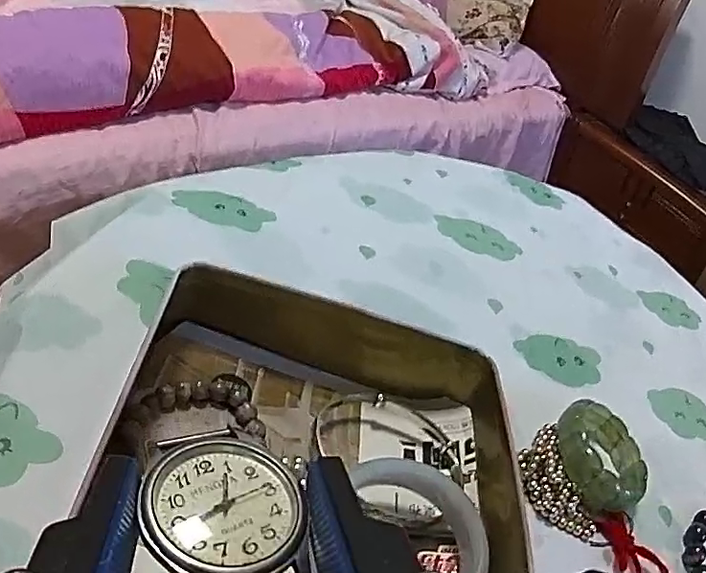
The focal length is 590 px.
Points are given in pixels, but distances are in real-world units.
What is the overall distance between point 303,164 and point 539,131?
1160 millimetres

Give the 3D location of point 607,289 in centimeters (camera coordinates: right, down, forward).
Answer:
(20.2, 0.0, 43.4)

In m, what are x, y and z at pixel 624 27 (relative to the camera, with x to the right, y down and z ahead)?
(0.798, -0.717, 1.426)

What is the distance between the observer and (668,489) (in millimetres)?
293

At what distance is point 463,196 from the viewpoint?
47.3 centimetres

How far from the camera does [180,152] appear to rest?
0.778 m

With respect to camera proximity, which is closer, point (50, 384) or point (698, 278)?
point (50, 384)

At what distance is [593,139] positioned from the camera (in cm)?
146.1

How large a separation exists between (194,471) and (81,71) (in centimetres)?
73.2

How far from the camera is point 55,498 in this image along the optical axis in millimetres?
181

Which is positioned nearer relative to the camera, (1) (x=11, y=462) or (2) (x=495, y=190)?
(1) (x=11, y=462)

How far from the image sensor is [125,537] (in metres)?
0.090

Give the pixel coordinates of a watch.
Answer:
[224,505]

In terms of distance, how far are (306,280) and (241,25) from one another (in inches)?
30.18

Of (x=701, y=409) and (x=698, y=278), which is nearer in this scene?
(x=701, y=409)

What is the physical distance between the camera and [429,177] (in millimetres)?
484

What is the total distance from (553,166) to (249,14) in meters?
0.961

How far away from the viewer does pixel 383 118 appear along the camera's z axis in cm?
105.9
